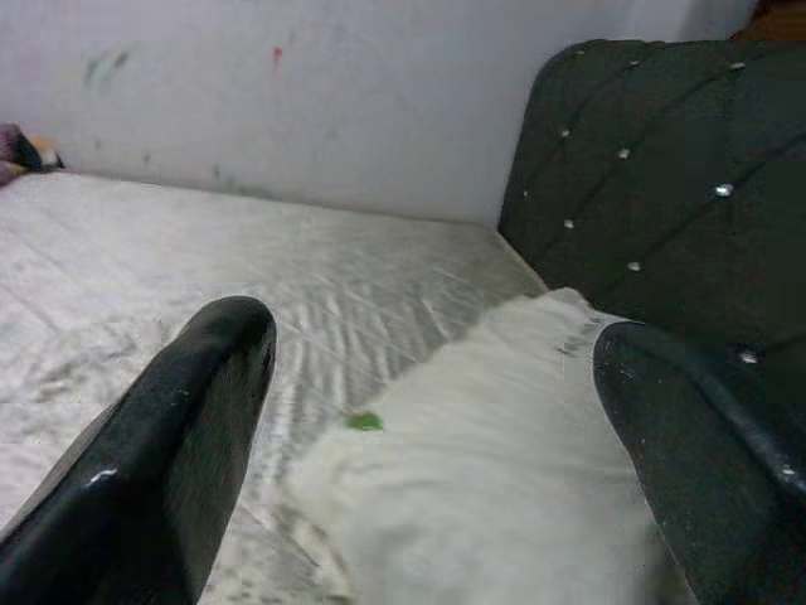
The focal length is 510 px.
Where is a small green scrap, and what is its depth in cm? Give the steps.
Location: (365, 422)
Opposite edges: (345, 420), (382, 420)
Apparent span = 382 - 345 = 37 px
True span ~ 4.0 cm
Distance = focal length * true span / apparent span = 510 * 4.0 / 37 = 55.1 cm
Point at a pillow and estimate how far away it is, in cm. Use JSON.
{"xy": [491, 479], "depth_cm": 44.4}
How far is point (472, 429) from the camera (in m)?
0.490
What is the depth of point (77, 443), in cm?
6.1
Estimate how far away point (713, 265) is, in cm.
75.5
